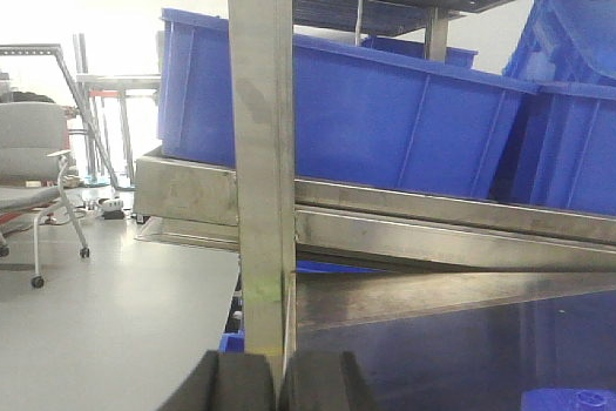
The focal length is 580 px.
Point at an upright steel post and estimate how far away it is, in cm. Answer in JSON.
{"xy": [263, 176], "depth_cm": 61.6}
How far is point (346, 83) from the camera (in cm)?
69.9
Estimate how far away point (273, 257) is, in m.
0.64
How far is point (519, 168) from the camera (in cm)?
75.9
